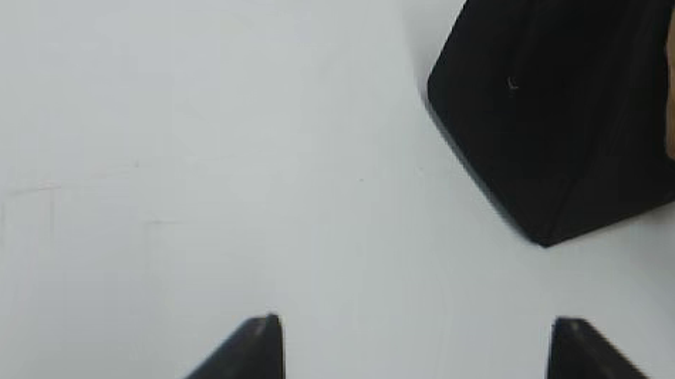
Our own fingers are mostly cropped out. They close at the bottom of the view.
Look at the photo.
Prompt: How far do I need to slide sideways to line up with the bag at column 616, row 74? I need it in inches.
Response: Right 4.0 in.

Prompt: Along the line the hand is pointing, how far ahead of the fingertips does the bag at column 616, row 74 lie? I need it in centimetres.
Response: About 24.7 cm.

